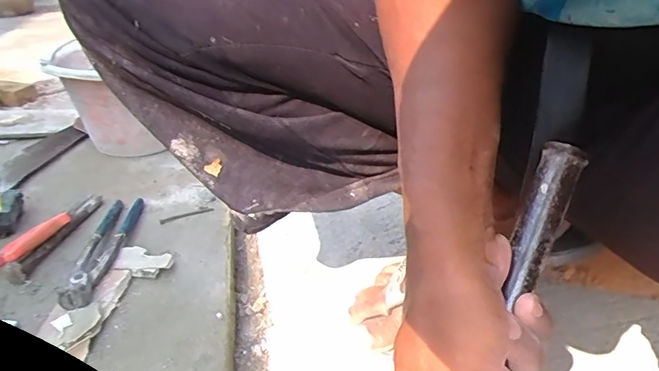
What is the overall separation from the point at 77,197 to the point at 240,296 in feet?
0.952

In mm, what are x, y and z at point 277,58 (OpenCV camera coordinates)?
(-33, -79, 300)

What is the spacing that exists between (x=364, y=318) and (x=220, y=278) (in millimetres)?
187

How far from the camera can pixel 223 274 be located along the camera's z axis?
0.553m

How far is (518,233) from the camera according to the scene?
25.6cm

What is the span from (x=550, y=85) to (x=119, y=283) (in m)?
0.468

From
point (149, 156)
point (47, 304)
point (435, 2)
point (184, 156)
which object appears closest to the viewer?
point (435, 2)

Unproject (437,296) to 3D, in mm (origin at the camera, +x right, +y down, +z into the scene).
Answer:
(50, 52, 225)

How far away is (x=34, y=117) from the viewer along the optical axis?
2.973 ft

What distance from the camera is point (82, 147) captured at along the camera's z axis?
807 mm

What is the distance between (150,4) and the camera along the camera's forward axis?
0.288m

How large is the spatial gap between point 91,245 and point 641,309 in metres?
0.593

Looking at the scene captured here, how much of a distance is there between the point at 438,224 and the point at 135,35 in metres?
0.218

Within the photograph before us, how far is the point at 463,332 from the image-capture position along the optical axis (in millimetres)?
213

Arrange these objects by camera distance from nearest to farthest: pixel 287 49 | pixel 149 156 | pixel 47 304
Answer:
pixel 287 49
pixel 47 304
pixel 149 156

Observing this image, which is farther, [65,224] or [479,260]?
[65,224]

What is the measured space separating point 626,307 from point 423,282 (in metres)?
0.345

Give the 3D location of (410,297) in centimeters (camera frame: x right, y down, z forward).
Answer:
(4.0, 5.5, 23.6)

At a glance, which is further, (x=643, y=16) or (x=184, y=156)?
(x=184, y=156)

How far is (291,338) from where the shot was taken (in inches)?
19.20

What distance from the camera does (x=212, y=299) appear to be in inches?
20.47

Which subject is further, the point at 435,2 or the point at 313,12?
the point at 313,12

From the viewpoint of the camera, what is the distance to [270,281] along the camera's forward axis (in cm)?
57.7
